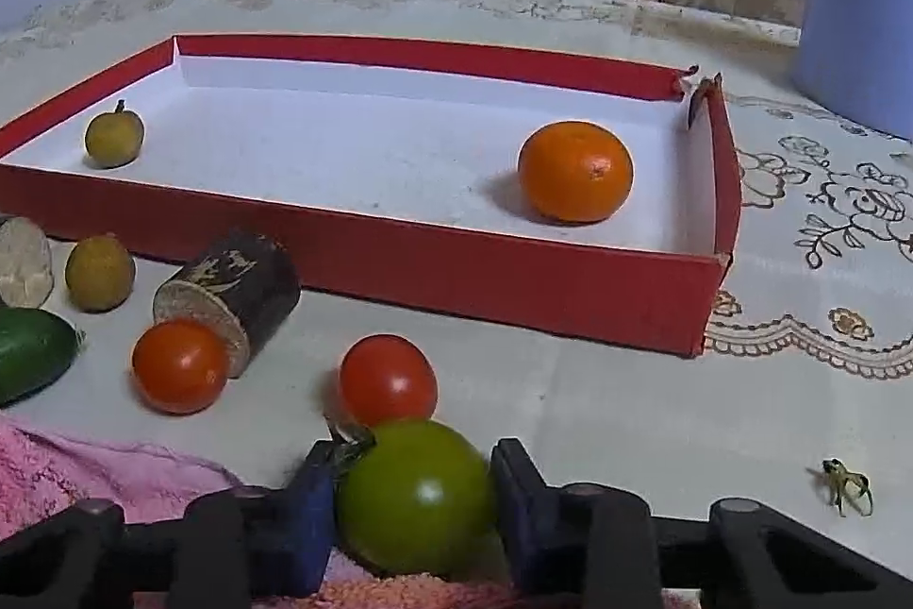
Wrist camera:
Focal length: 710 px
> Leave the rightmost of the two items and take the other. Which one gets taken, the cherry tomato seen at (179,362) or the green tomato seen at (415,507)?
the cherry tomato
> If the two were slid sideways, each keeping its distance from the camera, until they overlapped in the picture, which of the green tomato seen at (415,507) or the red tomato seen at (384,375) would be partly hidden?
the red tomato
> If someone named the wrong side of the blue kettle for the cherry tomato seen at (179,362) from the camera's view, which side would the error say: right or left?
right
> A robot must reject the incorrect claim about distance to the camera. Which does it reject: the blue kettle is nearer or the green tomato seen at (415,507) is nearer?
the blue kettle is nearer
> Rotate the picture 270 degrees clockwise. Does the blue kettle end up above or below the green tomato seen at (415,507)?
above
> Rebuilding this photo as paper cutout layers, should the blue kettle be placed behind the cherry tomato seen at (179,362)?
yes
